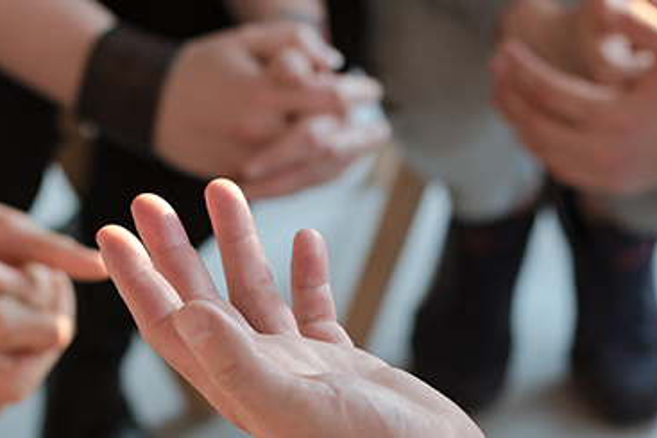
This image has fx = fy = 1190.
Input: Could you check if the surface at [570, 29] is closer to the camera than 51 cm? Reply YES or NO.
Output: NO
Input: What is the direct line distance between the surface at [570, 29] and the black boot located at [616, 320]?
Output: I'd say 381 mm.
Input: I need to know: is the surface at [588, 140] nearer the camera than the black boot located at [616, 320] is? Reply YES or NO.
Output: YES
